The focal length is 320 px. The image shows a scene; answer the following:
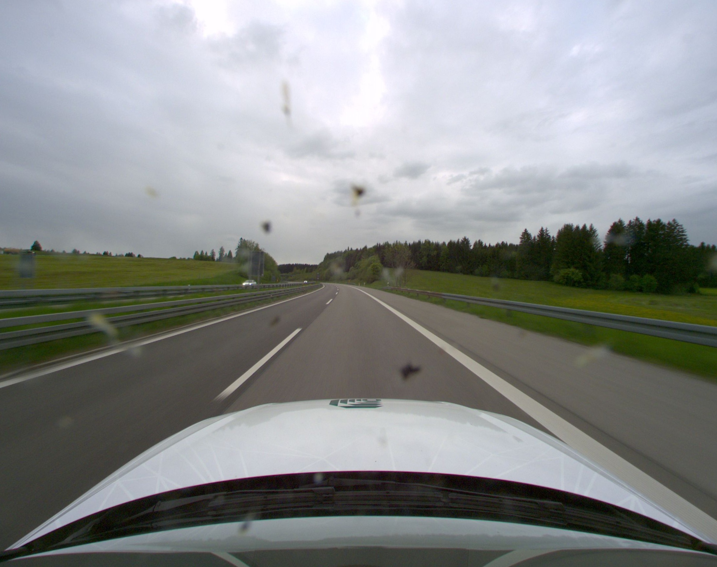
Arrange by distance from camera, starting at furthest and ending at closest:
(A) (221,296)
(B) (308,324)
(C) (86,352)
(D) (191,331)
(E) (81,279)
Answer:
1. (E) (81,279)
2. (A) (221,296)
3. (B) (308,324)
4. (D) (191,331)
5. (C) (86,352)

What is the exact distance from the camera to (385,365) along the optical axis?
5.70 metres

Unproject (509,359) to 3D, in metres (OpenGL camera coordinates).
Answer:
(2.83, -1.41, -6.04)

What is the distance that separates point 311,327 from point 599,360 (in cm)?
759

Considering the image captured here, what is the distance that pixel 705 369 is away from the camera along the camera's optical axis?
5121 mm

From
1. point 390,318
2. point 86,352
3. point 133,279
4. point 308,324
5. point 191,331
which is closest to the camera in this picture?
point 86,352

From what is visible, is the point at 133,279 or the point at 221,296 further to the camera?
the point at 133,279

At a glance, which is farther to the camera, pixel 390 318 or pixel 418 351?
pixel 390 318

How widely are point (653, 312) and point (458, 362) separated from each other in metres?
89.6

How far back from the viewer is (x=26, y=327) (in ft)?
21.9

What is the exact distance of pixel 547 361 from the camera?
5.91 meters

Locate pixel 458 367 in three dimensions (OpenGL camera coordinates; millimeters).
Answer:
(1745, -1442, -5601)

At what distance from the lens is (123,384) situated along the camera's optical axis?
4867mm

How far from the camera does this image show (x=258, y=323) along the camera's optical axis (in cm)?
1194

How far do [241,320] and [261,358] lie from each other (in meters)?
7.19

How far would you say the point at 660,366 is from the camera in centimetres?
553

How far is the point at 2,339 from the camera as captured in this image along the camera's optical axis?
5674 mm

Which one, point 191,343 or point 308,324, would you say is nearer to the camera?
point 191,343

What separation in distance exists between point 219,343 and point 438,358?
5532 mm

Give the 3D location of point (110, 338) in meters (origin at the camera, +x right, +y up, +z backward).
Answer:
(-6.36, -1.39, -7.96)

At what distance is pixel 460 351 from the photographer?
6.66m

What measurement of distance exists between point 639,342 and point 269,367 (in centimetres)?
724

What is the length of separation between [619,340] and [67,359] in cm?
1169
